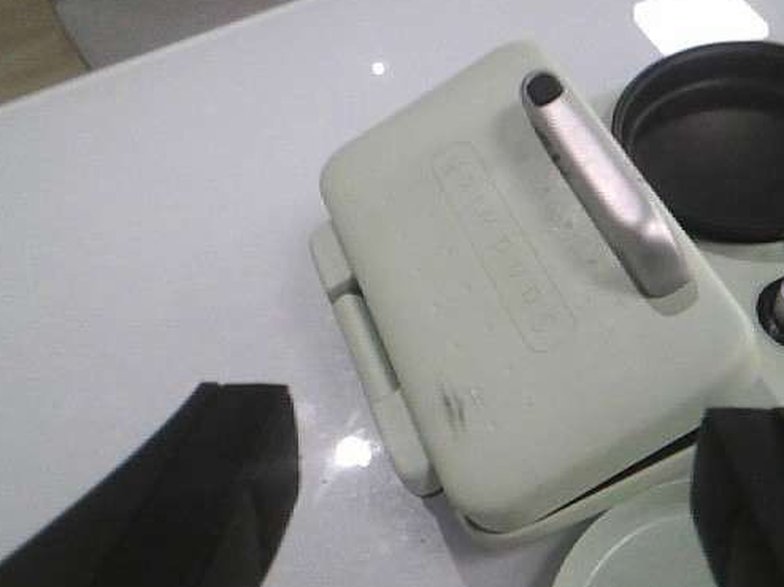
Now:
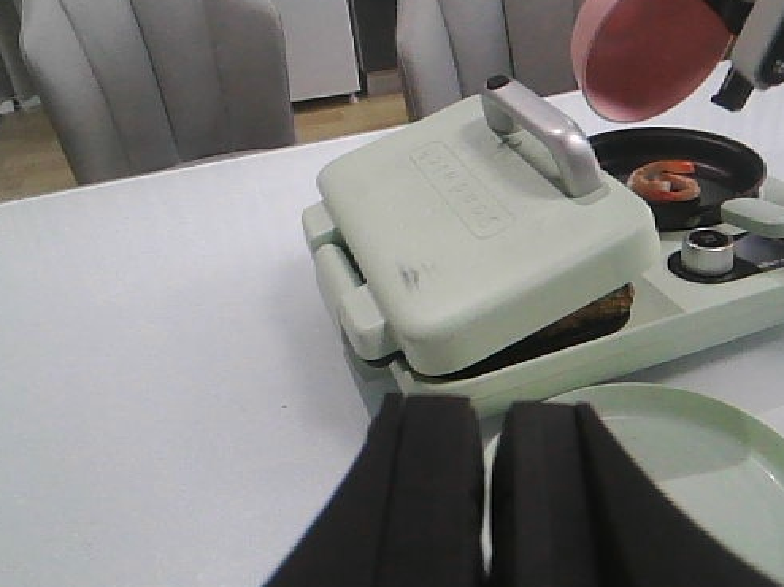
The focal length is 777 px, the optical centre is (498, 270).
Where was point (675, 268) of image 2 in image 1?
[766, 319]
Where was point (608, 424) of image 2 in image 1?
[685, 526]
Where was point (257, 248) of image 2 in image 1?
[258, 207]
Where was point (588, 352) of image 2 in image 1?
[665, 467]
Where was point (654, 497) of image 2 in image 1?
on the gripper
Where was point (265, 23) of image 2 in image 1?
out of view
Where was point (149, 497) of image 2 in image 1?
out of view
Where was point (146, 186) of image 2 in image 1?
[111, 93]
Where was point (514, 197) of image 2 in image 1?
[574, 280]
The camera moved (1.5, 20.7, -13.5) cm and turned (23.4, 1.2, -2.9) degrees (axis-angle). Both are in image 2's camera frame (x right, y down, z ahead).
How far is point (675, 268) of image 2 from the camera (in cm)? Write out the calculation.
Same point in image 1: (766, 319)
Lens distortion: small
Corrected for the turn = (766, 319) rotated by (-23.4, -1.2, 2.9) degrees = (768, 680)
Parallax in y = 680 - 268 = 412 px
Pixels from centre = 680 - 270 = 410 px
Depth = (focal length · move down - pixels from centre · move ahead) / parallax = (777 · 20.7 - 410 · (-13.5)) / 412 = (16083.9 - (-5535)) / 412 = 21618.9 / 412 = 52.5 cm
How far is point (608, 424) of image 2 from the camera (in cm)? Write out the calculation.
Same point in image 1: (685, 526)
Lens distortion: small
Corrected for the turn = (685, 526) rotated by (-23.4, -1.2, 2.9) degrees = (690, 970)
Parallax in y = 970 - 424 = 546 px
Pixels from centre = 970 - 270 = 700 px
Depth = (focal length · move down - pixels from centre · move ahead) / parallax = (777 · 20.7 - 700 · (-13.5)) / 546 = (16083.9 - (-9450)) / 546 = 25533.9 / 546 = 46.8 cm
